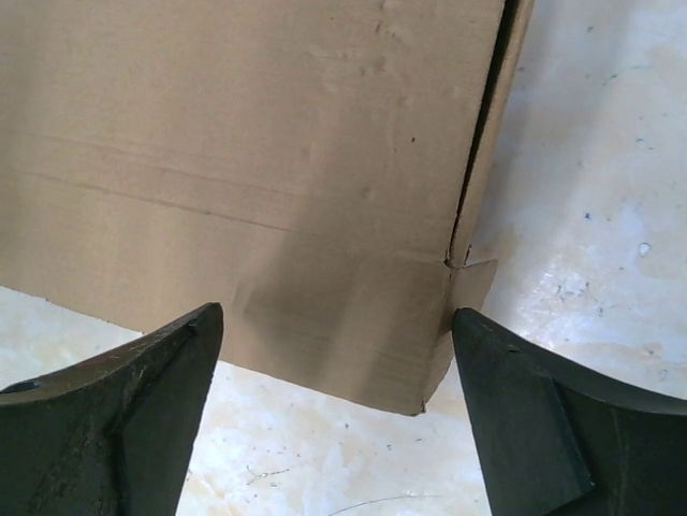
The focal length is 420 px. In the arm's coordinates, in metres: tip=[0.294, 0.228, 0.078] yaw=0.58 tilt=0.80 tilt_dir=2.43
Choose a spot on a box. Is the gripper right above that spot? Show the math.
Box: pixel (275, 160)
Where the gripper would land: (332, 318)
Gap right in the picture ~ -0.019 m
Gap up in the picture ~ 0.054 m
Picture right, in the arm's axes = (cos(yaw), sin(yaw)) = (cos(0.58), sin(0.58)) = (0.836, 0.548)
Picture up, in the arm's axes = (-sin(yaw), cos(yaw)) = (-0.548, 0.836)
Move = gap right * picture right + gap up * picture up = -0.019 * (0.836, 0.548) + 0.054 * (-0.548, 0.836) = (-0.045, 0.035) m
Goal = tip + move = (0.294, 0.228) + (-0.045, 0.035) = (0.249, 0.263) m
Distance to move = sqrt((-0.045)**2 + 0.035**2) = 0.057 m
Lined up (within 0.02 m)? 0.057 >= 0.02, so no
